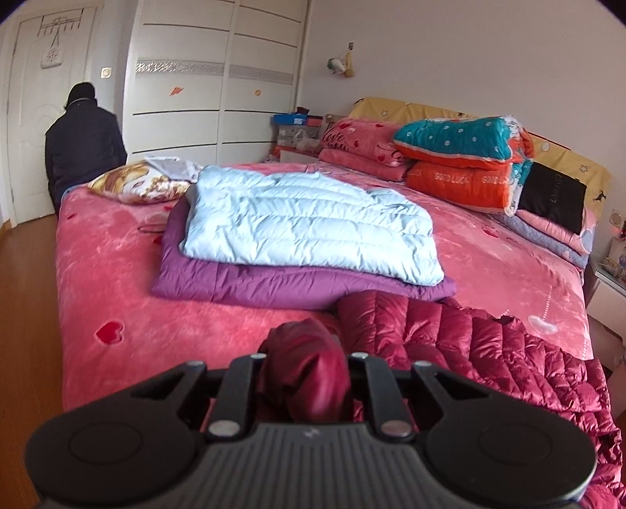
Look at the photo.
Question: how far away is the point at [210, 183] from the folded pale-blue jacket near [305, 223]
Reply in plain English.
Answer: They're about 16.7 centimeters apart.

Question: The point at [105, 325]: more than 60 centimeters from the lens or not?
Answer: No

Question: So which is further, the point at [329, 63] or the folded pale-blue jacket near [305, 223]? Reply in plain English.
Answer: the point at [329, 63]

Question: In the actual world, the point at [533, 150] is how far from the point at [324, 76]? Reply in plain English.
Answer: They're about 179.7 centimeters apart.

Question: Q: distance between the point at [100, 343] and the point at [105, 325]? Reply in plain English.
Answer: My estimate is 3.3 centimeters.

Question: Give me the range from the camera to the point at [324, 76]. Reply in plain English.
Answer: The point at [324, 76] sits about 208.8 centimeters away.

